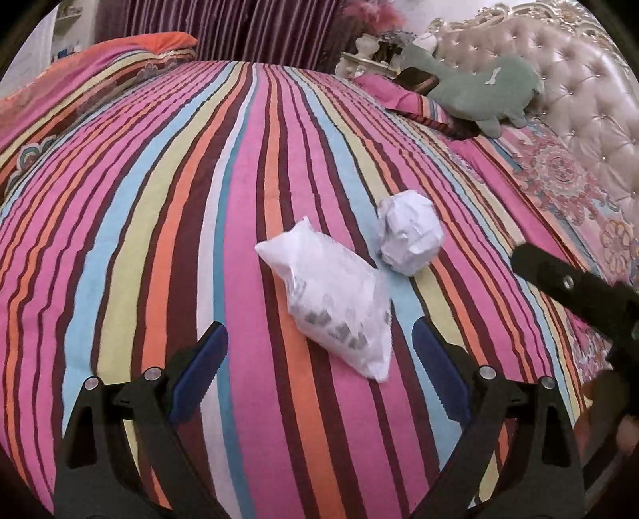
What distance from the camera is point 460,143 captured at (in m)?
0.63

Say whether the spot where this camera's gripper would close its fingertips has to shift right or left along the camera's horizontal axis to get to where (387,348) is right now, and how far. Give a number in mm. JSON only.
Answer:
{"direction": "right", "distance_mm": 48}

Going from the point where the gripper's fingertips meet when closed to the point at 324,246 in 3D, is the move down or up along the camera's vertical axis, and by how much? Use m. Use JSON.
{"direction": "up", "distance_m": 0.043}

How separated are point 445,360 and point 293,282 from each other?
8.4cm

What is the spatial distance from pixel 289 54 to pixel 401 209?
2.53 m

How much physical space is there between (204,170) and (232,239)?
0.11 meters

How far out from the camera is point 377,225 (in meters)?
0.26

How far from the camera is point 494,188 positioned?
508 millimetres

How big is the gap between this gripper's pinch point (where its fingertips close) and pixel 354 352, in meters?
0.03

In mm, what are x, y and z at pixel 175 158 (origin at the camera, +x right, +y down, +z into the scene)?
(-179, -126, 249)

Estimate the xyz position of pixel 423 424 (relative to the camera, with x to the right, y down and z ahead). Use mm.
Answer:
(77, 122, 140)

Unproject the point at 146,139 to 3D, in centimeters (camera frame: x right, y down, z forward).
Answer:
(-25.3, -17.5, 26.2)

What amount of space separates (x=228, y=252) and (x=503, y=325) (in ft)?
1.00

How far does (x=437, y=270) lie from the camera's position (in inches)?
9.73

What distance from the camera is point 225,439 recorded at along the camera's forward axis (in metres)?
0.11

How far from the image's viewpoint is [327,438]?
0.12m

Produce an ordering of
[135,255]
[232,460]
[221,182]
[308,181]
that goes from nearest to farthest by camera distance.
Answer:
1. [232,460]
2. [135,255]
3. [221,182]
4. [308,181]

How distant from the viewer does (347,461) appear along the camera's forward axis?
0.380ft

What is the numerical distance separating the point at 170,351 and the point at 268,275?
9.5cm

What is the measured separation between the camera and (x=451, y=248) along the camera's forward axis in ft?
0.93

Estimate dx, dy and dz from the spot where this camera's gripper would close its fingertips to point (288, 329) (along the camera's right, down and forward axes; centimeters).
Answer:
(-2.2, 1.4, 3.5)

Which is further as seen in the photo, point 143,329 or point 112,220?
point 112,220

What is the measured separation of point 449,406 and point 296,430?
9.8cm

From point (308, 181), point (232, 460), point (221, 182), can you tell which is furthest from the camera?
point (308, 181)

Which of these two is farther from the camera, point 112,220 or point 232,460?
point 112,220

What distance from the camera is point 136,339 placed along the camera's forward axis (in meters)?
0.13

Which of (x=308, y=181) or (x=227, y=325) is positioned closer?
(x=227, y=325)
